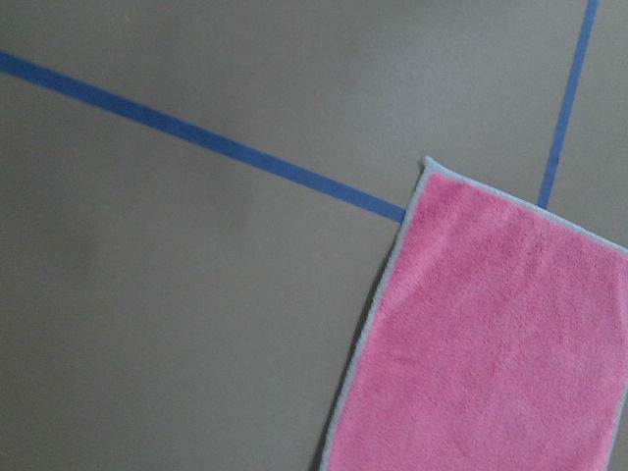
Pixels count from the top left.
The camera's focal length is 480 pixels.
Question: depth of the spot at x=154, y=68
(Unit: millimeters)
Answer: The depth is 259 mm.

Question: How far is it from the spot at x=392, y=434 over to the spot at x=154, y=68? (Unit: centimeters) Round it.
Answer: roughly 26 cm

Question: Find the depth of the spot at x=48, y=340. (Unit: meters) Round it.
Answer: Close to 0.24 m.

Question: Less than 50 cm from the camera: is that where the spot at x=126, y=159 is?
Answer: yes

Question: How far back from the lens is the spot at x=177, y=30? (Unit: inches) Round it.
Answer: The depth is 10 in.

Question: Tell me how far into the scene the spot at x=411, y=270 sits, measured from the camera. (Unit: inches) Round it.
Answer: 12 in from the camera.

